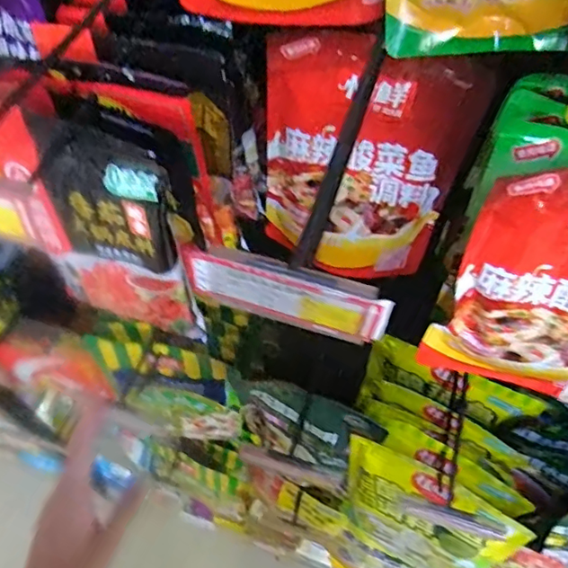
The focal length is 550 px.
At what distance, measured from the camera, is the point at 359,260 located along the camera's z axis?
1.897 ft

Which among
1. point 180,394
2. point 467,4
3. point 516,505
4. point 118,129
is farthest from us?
point 180,394

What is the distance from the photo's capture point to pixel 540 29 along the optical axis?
1.143 ft

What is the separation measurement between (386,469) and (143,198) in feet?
1.37

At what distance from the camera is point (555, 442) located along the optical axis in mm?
654

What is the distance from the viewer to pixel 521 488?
0.65 metres

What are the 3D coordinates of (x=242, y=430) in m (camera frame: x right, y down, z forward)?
(-0.058, 0.205, 0.769)

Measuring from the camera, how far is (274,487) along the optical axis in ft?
3.06

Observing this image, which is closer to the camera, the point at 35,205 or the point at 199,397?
the point at 35,205

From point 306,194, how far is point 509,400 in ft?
1.09

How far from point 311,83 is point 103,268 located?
0.23 metres

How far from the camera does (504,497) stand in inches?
23.07

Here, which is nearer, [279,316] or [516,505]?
[279,316]

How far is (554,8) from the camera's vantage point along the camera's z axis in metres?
0.34

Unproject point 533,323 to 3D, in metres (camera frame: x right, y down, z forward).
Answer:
(0.203, 0.033, 0.447)

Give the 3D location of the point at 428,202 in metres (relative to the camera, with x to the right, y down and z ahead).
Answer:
(0.135, -0.076, 0.515)

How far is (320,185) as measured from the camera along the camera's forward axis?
0.53 meters

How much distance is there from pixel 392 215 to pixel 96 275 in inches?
10.97

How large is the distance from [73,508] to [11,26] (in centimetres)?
42.3

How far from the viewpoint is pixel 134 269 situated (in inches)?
18.13

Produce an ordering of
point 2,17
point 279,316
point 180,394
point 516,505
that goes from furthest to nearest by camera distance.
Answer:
point 180,394 > point 516,505 > point 2,17 > point 279,316

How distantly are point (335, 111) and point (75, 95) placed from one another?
0.21m

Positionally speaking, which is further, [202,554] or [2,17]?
[202,554]
